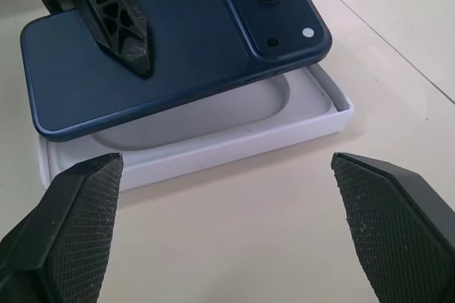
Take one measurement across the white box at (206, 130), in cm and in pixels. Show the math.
Physical size ≈ 19.1 cm
Edge pixels: (40, 173), (344, 95)
Apparent size = √((344 − 40)² + (173 − 95)²) = 314 px
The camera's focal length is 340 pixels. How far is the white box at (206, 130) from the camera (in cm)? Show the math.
Distance from the camera = focal length × physical size ÷ apparent size = 340 × 19.1 ÷ 314 = 20.7 cm
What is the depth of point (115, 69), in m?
0.17
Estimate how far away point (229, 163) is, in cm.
21.0
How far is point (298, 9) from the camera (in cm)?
18.3
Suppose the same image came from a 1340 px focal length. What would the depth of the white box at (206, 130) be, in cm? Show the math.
Distance from the camera = focal length × physical size ÷ apparent size = 1340 × 19.1 ÷ 314 = 81.5 cm
